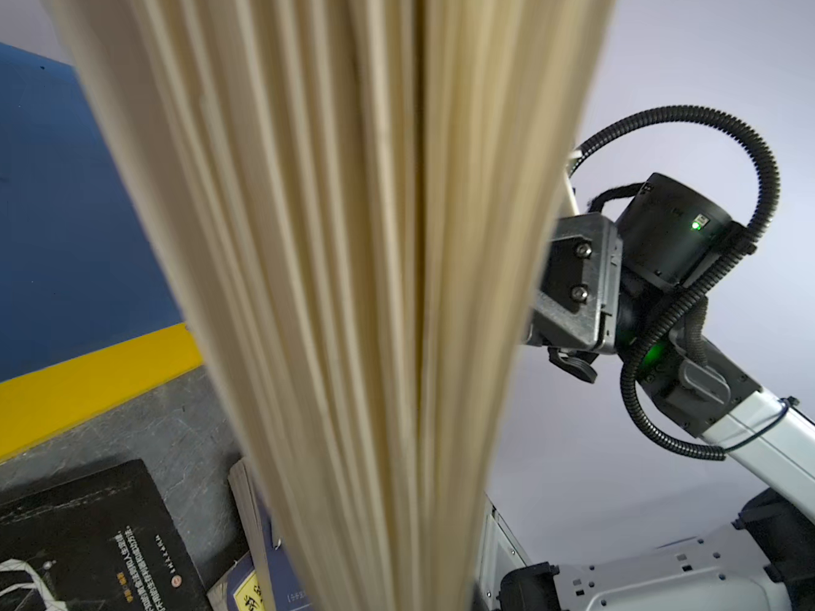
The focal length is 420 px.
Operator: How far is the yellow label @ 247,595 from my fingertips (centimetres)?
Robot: Approximately 28.6 cm
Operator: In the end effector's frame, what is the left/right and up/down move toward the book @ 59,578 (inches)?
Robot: Left 7.4 in, down 6.1 in
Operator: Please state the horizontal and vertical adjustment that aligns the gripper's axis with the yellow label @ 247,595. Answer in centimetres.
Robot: Left 10.5 cm, down 23.8 cm
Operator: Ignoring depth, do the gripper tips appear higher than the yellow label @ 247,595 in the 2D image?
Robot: Yes
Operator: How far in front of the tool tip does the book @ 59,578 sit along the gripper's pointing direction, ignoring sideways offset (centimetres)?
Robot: Approximately 8.3 cm
